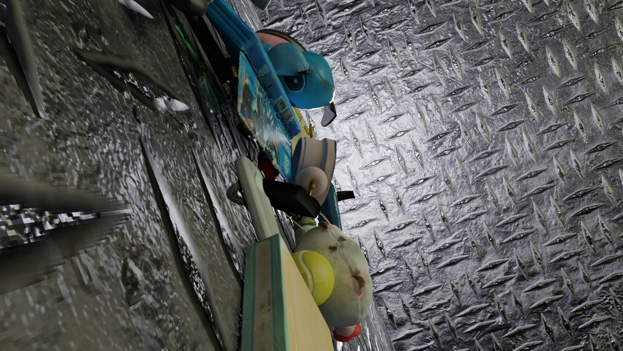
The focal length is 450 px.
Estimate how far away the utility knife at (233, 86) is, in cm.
72.6
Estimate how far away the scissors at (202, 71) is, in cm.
54.3
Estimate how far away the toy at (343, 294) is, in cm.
61.4
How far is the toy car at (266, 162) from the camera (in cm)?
71.5
